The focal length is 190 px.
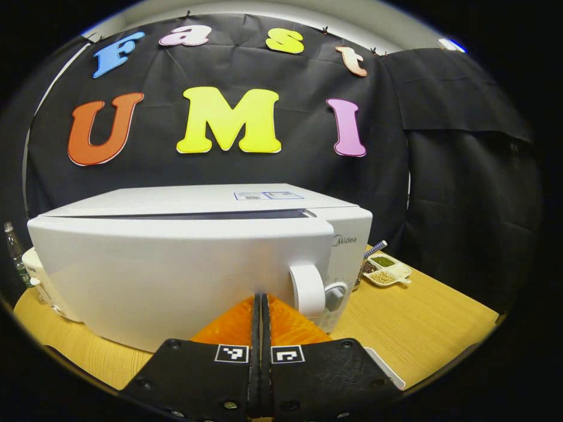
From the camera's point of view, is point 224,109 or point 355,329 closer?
point 355,329

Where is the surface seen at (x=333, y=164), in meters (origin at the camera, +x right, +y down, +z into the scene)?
(0.201, -0.201, 0.697)

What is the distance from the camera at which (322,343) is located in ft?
0.217

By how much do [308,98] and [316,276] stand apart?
29.51 inches

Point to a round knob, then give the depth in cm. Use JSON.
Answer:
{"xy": [335, 292], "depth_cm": 17.4}

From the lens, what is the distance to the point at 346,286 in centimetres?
18.7

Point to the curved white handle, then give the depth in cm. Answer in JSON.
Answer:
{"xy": [308, 288], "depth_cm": 12.6}

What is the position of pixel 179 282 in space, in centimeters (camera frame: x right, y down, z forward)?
(-7.6, 6.3, 12.0)

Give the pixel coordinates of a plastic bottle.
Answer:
(13, 252)

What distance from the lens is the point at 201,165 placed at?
0.547 metres

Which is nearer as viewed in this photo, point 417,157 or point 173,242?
point 173,242

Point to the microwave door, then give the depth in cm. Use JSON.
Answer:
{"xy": [173, 275], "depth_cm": 11.8}

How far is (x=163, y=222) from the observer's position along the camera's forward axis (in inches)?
4.67

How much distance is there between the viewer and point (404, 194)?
79.3cm

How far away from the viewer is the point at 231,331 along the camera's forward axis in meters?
0.085

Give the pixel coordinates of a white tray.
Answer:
(384, 370)

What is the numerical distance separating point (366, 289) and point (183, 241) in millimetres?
401

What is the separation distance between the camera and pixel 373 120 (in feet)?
2.280

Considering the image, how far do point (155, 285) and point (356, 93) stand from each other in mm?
954

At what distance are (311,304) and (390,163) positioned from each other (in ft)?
2.813

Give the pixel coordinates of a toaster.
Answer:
(40, 281)

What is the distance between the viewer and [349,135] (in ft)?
2.244
